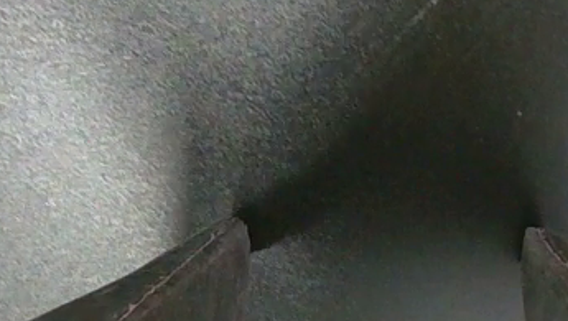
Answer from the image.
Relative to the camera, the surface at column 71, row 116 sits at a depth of 15.6 cm.
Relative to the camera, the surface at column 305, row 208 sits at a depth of 15.2 cm.
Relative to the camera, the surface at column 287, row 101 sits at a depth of 14.5 cm.
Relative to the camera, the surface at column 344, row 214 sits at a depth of 15.1 cm.
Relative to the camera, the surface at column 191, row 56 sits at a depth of 14.6 cm.
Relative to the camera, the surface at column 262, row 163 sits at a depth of 15.0 cm.
